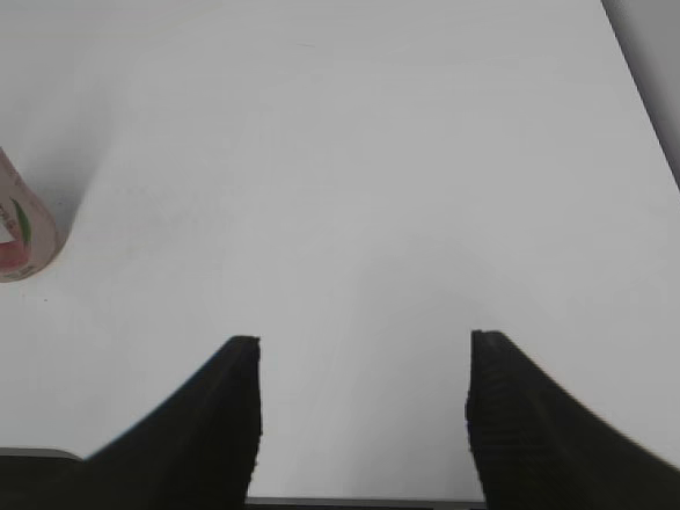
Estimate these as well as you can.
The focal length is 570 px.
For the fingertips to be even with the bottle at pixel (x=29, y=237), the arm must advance 11 inches.
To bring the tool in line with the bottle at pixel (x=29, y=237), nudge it left.
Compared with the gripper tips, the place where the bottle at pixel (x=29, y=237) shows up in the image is higher.
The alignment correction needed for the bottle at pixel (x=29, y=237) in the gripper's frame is 9 inches to the left and 3 inches down.
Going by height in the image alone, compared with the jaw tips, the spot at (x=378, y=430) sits lower.
